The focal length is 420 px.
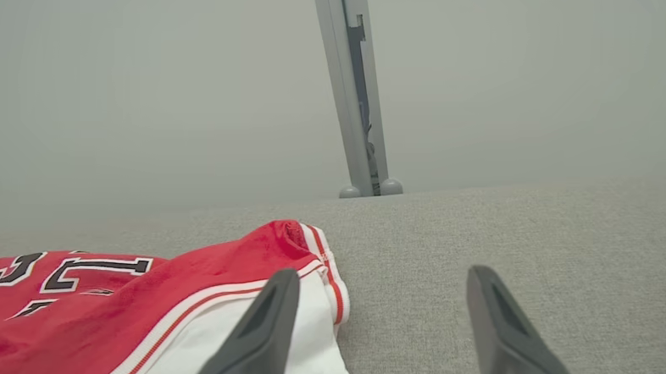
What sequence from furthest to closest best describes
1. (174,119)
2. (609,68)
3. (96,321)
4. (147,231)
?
(174,119) > (609,68) > (147,231) > (96,321)

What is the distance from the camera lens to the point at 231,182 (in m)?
0.788

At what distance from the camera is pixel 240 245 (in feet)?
0.915

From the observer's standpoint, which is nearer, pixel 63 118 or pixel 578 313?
pixel 578 313

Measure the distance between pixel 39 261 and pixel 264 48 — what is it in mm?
466

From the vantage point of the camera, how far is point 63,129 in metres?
0.790

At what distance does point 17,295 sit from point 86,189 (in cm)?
63.0

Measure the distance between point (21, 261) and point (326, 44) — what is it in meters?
0.486

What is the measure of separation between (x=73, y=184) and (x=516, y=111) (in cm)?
80.6

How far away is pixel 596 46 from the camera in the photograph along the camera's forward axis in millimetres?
591

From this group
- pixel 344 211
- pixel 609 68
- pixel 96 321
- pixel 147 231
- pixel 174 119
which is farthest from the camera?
pixel 174 119

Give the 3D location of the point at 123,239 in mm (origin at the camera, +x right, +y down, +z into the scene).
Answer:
(-211, 54, 442)

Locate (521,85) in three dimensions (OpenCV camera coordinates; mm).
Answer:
(285, -155, 634)

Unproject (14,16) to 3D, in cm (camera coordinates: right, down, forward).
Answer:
(-48.1, -25.6, 70.8)

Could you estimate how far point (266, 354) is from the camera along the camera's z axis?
3.04 inches

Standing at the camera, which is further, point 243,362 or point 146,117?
point 146,117

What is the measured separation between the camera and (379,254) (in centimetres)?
32.5

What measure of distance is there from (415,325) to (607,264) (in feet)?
0.476

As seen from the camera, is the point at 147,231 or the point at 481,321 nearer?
the point at 481,321

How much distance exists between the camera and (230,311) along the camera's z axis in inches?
8.80

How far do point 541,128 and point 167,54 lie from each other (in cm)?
59.4

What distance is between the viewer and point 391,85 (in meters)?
0.674

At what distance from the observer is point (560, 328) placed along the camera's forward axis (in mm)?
223
